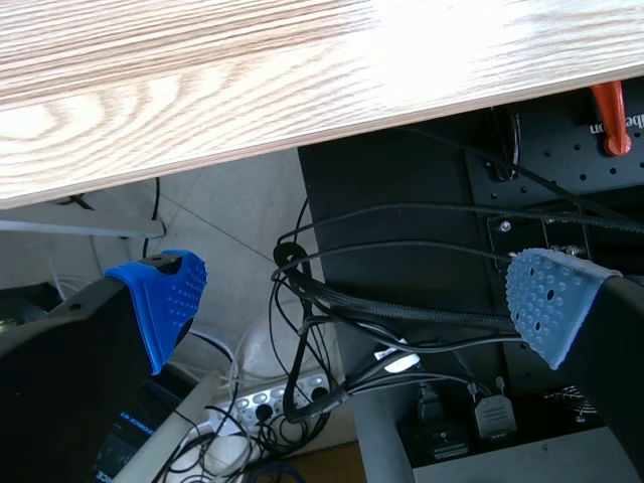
pixel [546, 24] → the power strip at pixel [273, 404] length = 0.86 meters
sensor-to-power strip at pixel [273, 404] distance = 0.88 meters
distance camera to pixel [470, 72] = 0.16 meters
pixel [546, 24] depth value = 0.16 meters
Distance (pixel [255, 406], pixel [507, 121]) = 0.76 meters
